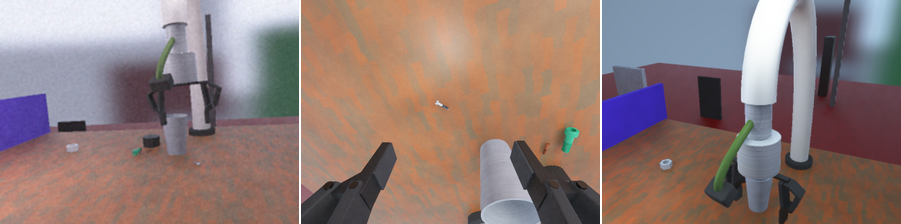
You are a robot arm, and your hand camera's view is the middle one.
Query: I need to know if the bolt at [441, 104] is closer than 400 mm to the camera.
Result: yes
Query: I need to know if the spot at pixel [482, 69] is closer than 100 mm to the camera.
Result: no
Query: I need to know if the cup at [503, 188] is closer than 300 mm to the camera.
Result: yes
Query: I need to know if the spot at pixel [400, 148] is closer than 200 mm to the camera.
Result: no
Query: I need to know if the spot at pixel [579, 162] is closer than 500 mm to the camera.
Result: yes
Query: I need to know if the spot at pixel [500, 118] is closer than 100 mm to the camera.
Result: no
